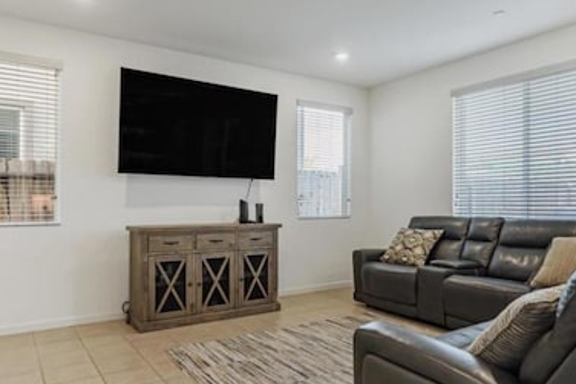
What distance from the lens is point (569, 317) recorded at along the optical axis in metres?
1.15

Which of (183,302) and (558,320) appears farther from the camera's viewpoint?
(183,302)

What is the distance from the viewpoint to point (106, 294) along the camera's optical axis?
166 inches

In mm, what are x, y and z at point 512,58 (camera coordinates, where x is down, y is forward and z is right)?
(-1328, 4375, 2254)

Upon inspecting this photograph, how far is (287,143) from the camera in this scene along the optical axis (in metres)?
5.38

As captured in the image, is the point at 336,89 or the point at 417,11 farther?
the point at 336,89

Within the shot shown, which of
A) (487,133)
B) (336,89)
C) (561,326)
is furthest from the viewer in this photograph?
(336,89)

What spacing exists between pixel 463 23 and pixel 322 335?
3.00 m

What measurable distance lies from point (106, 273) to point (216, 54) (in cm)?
252

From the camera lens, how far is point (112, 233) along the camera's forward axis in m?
4.28

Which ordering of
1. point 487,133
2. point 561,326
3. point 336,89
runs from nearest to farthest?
point 561,326 < point 487,133 < point 336,89

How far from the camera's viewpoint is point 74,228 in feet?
13.4

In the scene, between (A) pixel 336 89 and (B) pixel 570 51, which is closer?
(B) pixel 570 51

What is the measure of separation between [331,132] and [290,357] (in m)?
3.40

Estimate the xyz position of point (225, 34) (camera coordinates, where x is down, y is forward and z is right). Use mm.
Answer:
(-1481, 4235, -579)

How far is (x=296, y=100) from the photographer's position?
549 cm

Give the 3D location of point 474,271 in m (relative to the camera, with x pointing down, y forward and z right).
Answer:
(0.74, 3.94, 1.72)

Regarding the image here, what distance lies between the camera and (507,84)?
4.46m

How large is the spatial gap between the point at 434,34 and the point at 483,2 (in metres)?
0.69

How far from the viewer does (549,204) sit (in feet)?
13.4

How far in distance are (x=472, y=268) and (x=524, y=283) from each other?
0.51 meters

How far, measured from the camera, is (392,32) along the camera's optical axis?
4.13 metres

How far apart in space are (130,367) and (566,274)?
3.24 metres
